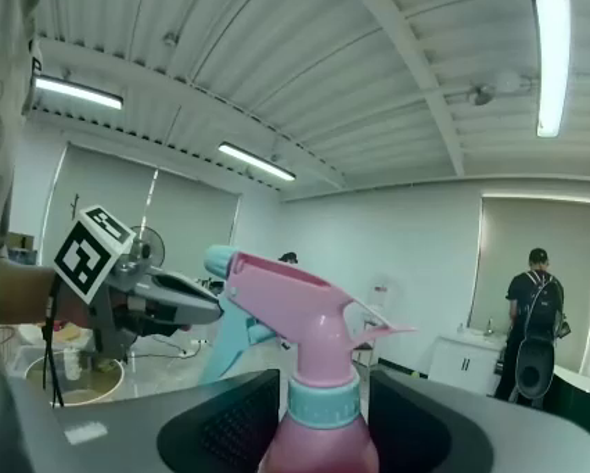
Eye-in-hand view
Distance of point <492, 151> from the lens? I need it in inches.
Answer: About 65.3 in.
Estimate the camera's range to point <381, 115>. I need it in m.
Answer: About 1.898 m.
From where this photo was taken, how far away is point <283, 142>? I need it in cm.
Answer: About 271.6 cm.
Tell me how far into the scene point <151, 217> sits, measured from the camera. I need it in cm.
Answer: About 344.6 cm.
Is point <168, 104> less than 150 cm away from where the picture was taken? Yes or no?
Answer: No.
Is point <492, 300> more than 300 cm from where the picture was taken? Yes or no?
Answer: No.
